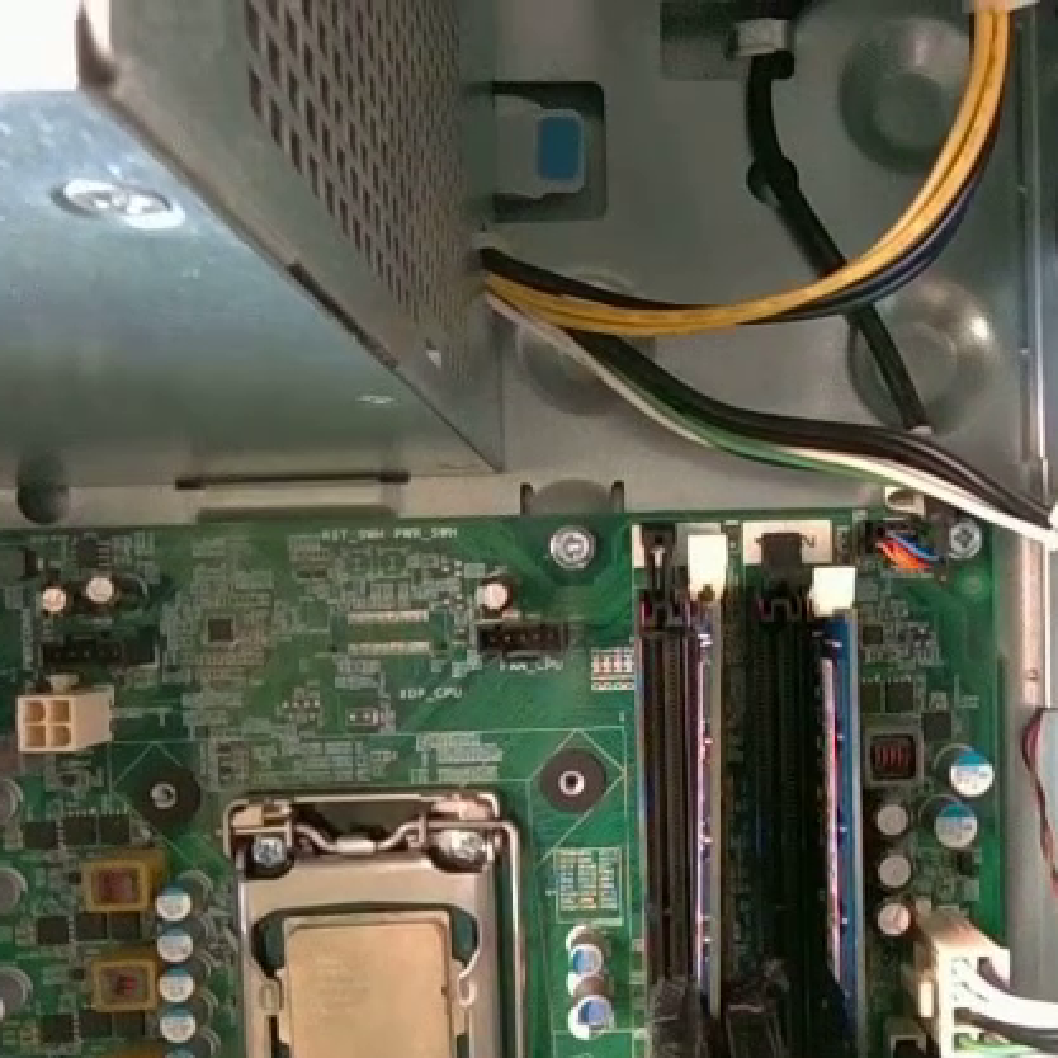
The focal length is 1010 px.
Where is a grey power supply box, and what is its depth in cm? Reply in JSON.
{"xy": [100, 282], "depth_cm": 7.1}
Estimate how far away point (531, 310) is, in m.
0.169
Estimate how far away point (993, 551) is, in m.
0.191
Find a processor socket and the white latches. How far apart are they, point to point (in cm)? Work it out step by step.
Processor socket: pixel (364, 993), depth: about 18.2 cm
White latches: pixel (830, 592), depth: about 16.8 cm
Gap across the image: about 11.0 cm
Depth gap = 18.2 - 16.8 = 1.4 cm
Total distance = sqrt(gap across the image^2 + depth gap^2) = sqrt(11.0^2 + 1.4^2) = 11.1 cm
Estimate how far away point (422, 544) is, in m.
0.186
